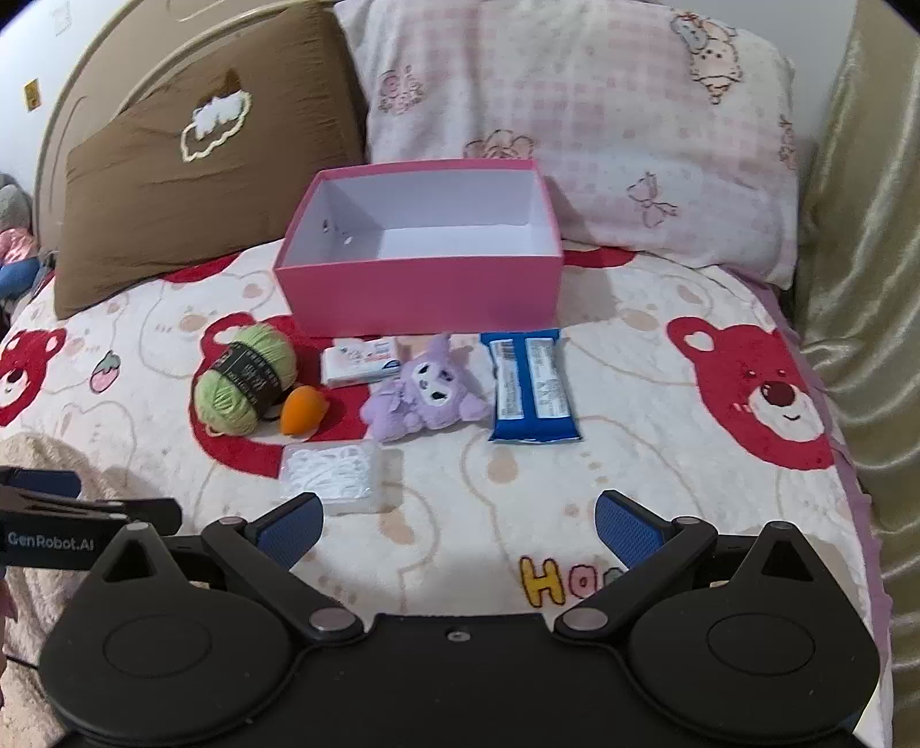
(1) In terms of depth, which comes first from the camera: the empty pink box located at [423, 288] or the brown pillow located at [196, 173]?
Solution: the empty pink box
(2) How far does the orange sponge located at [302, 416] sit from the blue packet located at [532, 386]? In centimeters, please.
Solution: 22.2 cm
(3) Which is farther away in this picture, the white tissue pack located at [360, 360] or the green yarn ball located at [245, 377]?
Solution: the white tissue pack
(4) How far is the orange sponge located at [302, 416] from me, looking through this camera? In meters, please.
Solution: 0.391 m
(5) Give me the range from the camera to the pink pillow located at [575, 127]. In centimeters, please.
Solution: 46.5 cm
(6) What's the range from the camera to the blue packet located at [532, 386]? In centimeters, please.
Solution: 40.5 cm
